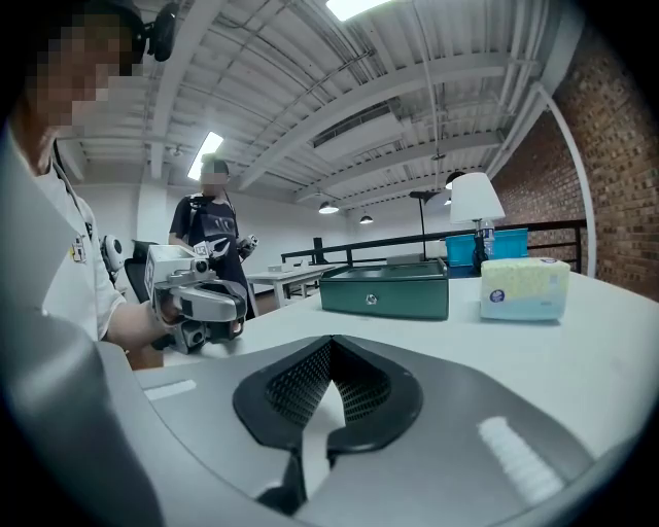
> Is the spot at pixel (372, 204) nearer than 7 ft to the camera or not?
no
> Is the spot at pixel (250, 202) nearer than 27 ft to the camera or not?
yes
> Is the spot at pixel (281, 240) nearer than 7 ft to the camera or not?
no
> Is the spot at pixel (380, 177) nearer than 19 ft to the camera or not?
yes
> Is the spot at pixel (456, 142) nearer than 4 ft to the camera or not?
no
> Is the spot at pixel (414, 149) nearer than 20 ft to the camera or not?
yes
